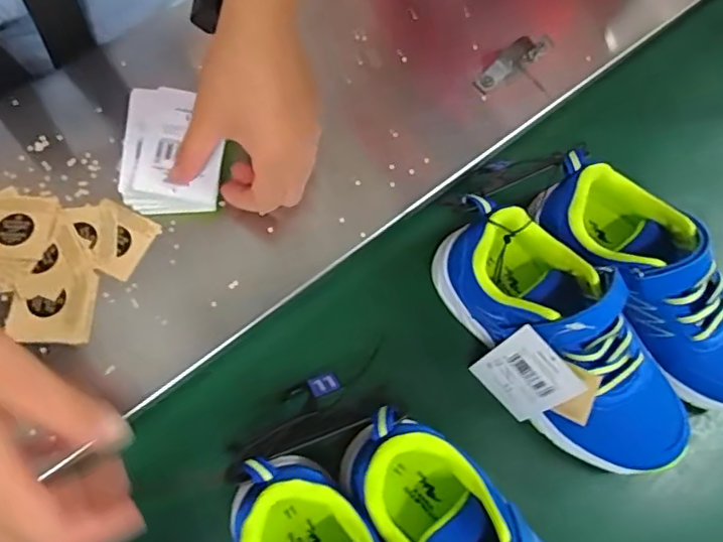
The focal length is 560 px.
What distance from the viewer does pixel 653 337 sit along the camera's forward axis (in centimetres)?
36.6

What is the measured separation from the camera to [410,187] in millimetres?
753

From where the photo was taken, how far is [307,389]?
0.361 m

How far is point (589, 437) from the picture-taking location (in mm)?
353

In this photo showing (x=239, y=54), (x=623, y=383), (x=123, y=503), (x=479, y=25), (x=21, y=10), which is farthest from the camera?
(x=479, y=25)

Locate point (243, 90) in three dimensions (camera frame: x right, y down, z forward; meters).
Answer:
(-0.066, -0.101, 0.315)

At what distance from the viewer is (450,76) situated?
2.421 feet

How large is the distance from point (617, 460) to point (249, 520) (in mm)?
226

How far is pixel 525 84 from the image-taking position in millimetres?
707

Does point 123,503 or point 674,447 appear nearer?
point 123,503

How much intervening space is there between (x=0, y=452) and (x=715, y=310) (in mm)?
391

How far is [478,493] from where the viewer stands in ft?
1.011

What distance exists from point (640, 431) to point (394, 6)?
588 mm

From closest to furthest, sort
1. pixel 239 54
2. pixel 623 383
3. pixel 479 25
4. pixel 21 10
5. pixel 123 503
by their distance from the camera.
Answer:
pixel 123 503
pixel 239 54
pixel 623 383
pixel 21 10
pixel 479 25

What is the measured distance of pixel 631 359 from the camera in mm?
346

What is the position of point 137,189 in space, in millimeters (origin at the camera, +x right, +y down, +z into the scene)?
(-143, -52, 361)

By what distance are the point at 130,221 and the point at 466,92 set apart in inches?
19.99

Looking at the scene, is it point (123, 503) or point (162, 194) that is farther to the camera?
point (162, 194)

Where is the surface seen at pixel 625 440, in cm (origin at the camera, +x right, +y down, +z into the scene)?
(16.3, 10.5, 34.8)

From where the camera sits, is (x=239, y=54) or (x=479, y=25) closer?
(x=239, y=54)

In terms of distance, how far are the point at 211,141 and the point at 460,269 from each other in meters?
0.173

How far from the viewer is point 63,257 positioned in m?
0.359

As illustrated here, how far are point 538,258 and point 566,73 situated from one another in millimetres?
467
